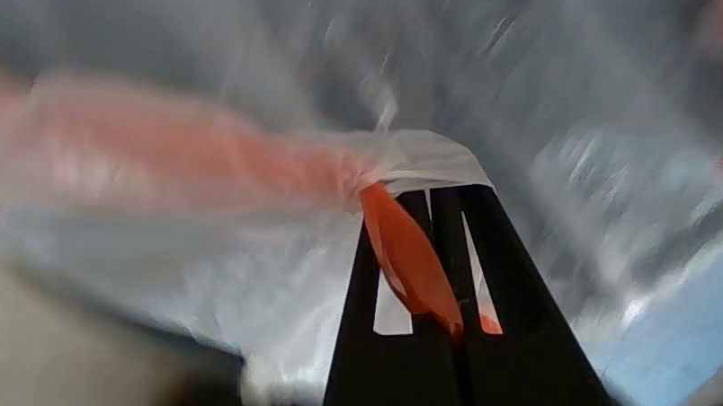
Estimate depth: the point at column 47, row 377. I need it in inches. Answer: About 22.2 in from the camera.
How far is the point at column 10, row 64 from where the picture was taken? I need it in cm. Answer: Roughly 36.7 cm.
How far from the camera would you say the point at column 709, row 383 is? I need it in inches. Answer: I'd estimate 42.8 in.
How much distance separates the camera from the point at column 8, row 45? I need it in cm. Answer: Its depth is about 36.2 cm.
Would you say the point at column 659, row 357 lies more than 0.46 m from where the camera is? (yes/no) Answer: Yes.
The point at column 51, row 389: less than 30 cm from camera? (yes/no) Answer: No.
